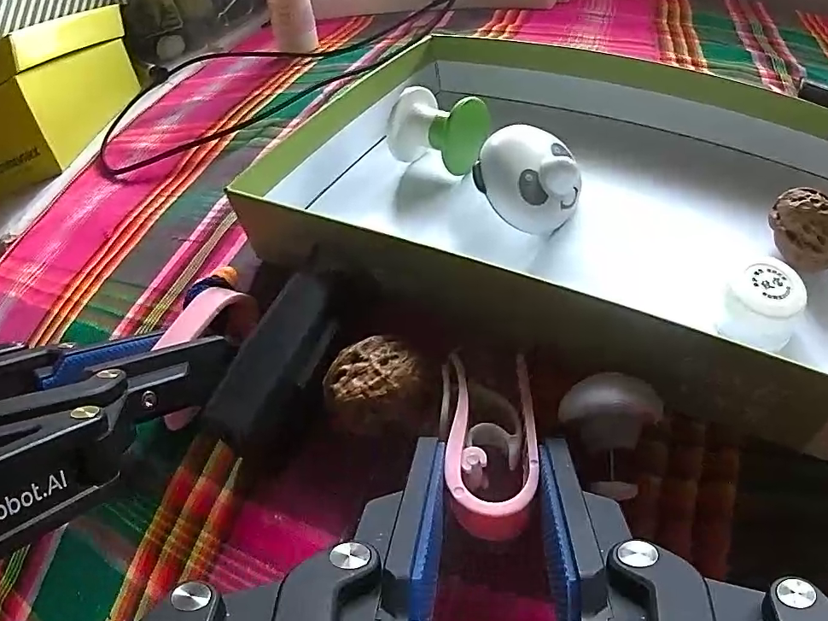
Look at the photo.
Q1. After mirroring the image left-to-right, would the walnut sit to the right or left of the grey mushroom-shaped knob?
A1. right

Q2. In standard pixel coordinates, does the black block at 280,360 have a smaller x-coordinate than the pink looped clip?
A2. yes

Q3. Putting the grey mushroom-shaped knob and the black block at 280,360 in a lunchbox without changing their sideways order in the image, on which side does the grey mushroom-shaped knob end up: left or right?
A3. right

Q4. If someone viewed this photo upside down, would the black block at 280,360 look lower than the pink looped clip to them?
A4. yes

